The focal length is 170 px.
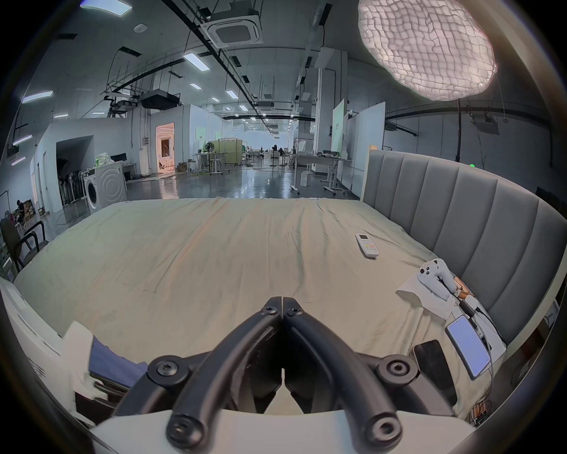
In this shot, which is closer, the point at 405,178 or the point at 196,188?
the point at 405,178

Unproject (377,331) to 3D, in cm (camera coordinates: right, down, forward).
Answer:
(17.9, 19.8, 24.6)

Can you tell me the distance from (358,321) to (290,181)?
13.995ft

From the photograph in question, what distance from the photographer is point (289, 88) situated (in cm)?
585.7

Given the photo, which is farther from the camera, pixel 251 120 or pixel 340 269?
pixel 251 120

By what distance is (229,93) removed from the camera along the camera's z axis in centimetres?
540.4

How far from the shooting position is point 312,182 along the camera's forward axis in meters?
4.308

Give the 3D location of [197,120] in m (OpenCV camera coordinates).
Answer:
(-3.675, -4.548, 5.633)

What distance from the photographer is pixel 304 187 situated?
144.54 inches

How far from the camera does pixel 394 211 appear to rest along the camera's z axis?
0.703 meters

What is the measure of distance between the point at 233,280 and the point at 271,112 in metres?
7.921

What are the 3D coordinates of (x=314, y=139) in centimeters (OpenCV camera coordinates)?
(111.9, -313.1, 543.0)

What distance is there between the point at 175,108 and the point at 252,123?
3.499 metres

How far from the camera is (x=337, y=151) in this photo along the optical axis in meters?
3.553

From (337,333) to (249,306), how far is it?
0.577 feet

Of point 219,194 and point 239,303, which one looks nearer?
point 239,303

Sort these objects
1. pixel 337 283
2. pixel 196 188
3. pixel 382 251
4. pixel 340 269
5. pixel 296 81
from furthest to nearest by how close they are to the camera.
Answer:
pixel 296 81
pixel 196 188
pixel 382 251
pixel 340 269
pixel 337 283

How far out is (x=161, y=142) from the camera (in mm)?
5470

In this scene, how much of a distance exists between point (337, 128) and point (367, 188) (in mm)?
3477

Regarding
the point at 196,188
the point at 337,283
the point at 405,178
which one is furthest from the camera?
the point at 196,188

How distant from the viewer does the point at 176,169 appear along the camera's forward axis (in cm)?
584.2

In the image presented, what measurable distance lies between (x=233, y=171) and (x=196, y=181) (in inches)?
63.75

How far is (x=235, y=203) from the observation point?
0.876m
